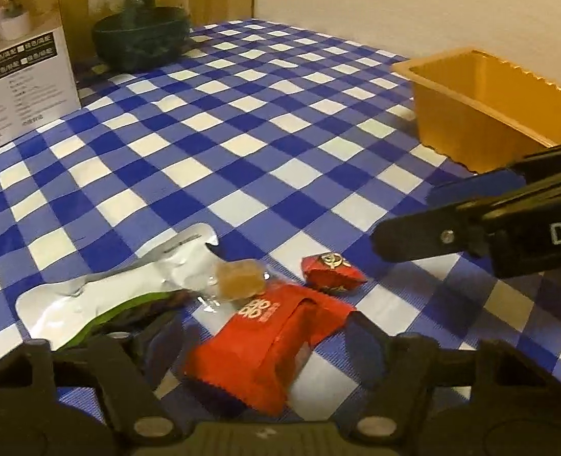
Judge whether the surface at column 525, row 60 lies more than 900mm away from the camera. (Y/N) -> N
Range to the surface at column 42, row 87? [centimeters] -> Roughly 29.4cm from the viewpoint.
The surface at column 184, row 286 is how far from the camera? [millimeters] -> That's 170mm.
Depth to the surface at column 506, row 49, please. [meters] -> It's 0.393m away.
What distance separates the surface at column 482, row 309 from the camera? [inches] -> Roughly 7.3in from the viewpoint.
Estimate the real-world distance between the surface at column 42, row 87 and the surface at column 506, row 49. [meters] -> That's roughly 0.539m.
